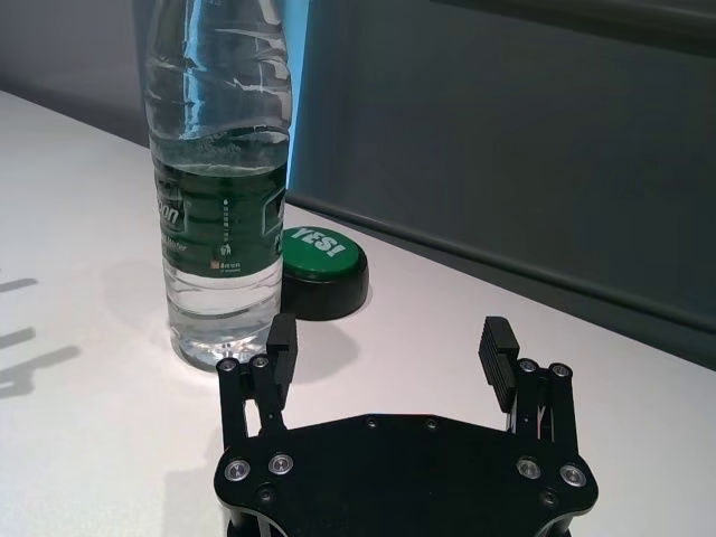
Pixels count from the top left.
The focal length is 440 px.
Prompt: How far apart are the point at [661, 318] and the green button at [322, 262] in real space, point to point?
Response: Roughly 0.660 metres in a straight line.

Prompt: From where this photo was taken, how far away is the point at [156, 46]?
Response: 0.166 metres or so.

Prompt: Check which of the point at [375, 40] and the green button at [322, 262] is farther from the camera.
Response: The farther one is the point at [375, 40].

